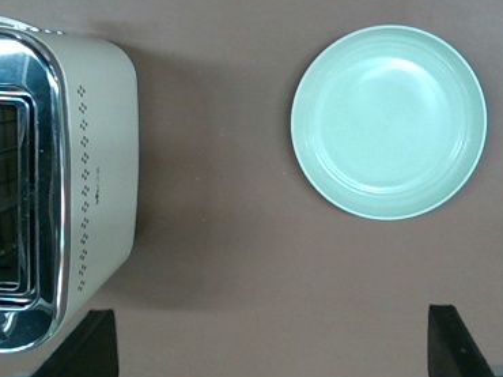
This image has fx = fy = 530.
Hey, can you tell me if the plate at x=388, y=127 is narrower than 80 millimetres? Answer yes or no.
No
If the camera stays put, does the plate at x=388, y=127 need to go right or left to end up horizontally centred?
Left
